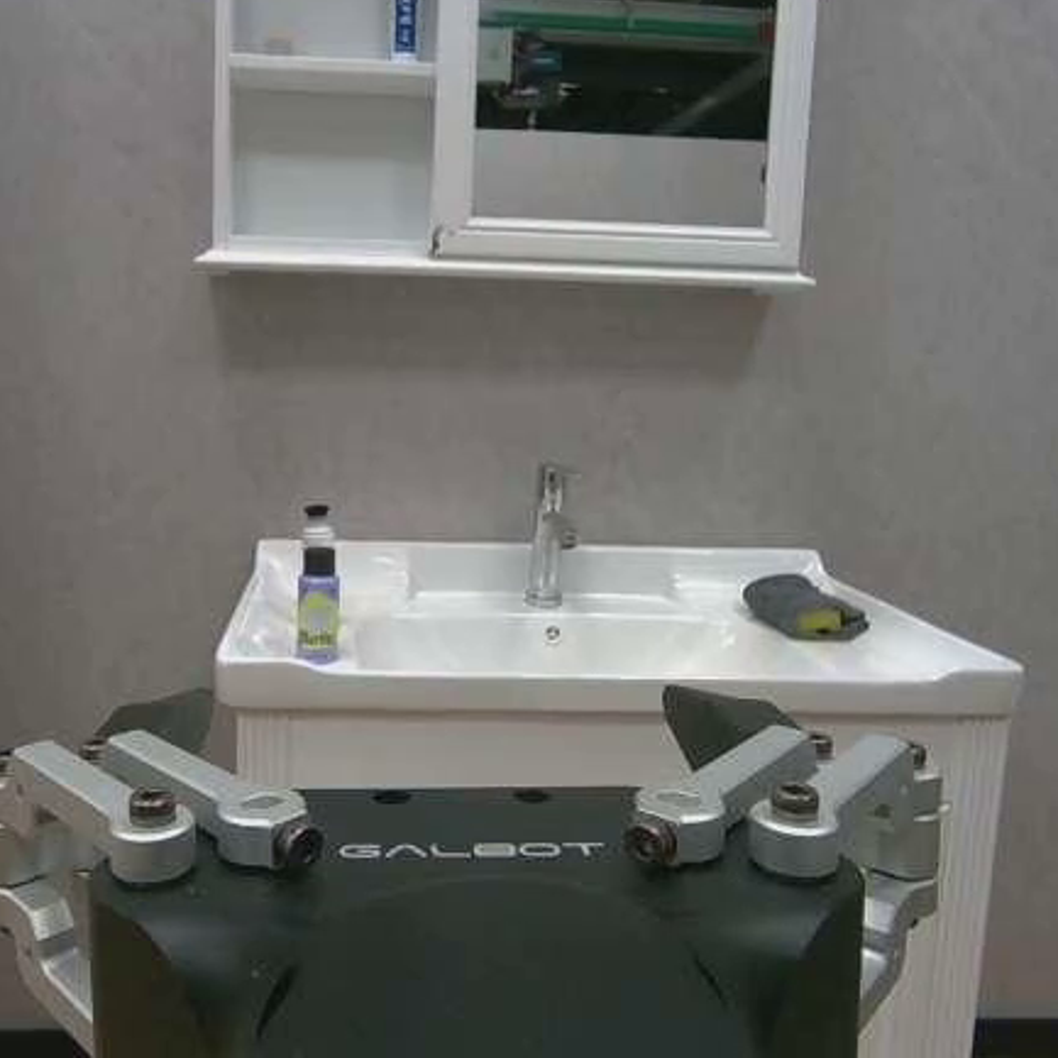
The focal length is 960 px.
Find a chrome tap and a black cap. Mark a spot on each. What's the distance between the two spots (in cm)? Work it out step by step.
Chrome tap: pixel (550, 526), depth: about 128.8 cm
Black cap: pixel (318, 558), depth: about 101.1 cm
Offset in the image plane: about 29.1 cm
Depth offset = 128.8 - 101.1 = 27.7 cm
Total distance = sqrt(offset in the image plane^2 + depth offset^2) = sqrt(29.1^2 + 27.7^2) = 40.2 cm
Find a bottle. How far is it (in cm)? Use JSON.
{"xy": [318, 619], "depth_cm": 101.8}
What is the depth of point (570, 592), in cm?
135.7
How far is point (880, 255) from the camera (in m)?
1.36
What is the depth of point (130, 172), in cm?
129.8
